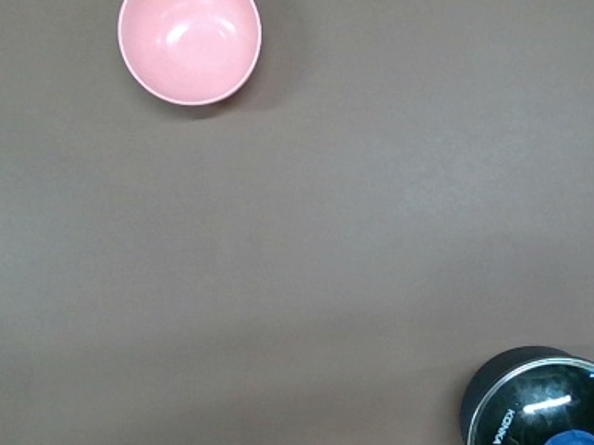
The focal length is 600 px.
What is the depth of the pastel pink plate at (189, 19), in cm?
57.9
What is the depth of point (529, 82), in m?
0.619
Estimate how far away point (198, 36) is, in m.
0.610
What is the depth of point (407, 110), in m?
0.622
